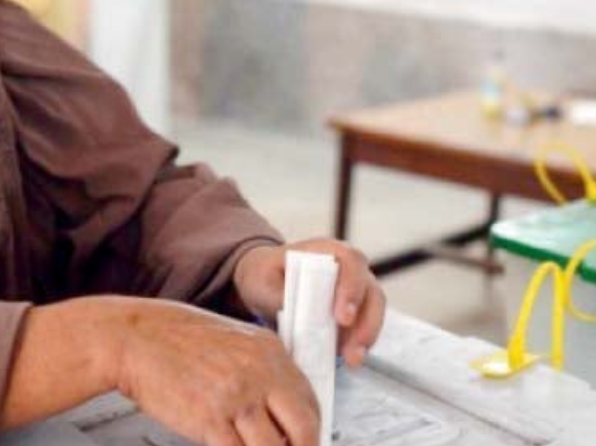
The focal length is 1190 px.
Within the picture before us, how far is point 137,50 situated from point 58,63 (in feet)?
14.2

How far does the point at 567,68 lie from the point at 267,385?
4.41 m

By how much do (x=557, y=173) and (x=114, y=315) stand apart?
7.20 feet

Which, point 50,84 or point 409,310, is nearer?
point 50,84

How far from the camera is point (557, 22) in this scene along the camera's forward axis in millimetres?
4974

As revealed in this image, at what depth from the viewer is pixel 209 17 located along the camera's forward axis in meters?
6.19

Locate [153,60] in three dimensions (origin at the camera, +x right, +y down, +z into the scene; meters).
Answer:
(-0.67, -0.76, 5.54)

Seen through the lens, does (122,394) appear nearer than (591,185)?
Yes

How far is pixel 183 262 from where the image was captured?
110 cm

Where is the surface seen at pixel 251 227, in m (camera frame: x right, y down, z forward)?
(-0.04, 0.00, 1.11)

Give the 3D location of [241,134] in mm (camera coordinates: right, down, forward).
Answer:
(-289, -452, 6058)

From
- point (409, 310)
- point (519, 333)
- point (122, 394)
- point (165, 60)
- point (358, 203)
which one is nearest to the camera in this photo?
point (122, 394)

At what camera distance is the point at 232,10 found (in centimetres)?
610

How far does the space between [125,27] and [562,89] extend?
1923 millimetres

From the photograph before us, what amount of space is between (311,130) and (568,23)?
1442 millimetres

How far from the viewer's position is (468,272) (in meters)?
3.90

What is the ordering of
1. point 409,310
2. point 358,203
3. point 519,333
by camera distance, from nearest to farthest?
point 519,333 < point 409,310 < point 358,203

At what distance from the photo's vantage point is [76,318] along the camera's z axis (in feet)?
2.61

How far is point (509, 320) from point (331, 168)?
13.0 ft

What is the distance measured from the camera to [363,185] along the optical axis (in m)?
5.14

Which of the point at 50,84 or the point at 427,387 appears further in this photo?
the point at 50,84

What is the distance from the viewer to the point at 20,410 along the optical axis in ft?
2.57

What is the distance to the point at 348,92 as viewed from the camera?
18.6 ft
